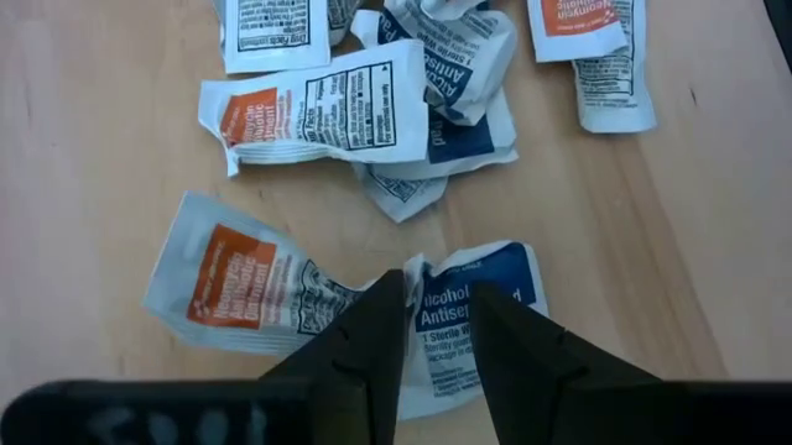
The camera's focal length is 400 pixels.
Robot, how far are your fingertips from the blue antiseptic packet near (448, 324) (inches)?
Distance is 0.3in.
